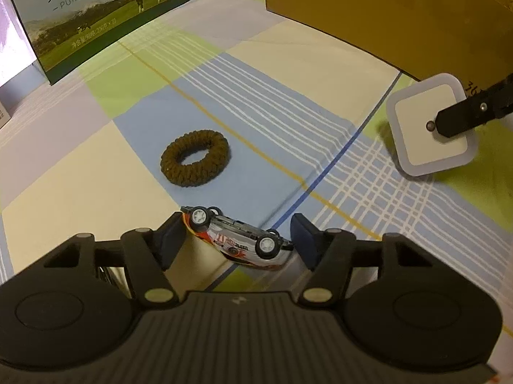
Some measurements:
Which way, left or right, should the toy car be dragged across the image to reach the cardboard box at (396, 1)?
right
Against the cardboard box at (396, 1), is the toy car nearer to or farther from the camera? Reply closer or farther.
closer
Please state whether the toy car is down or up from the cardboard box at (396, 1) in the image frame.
down
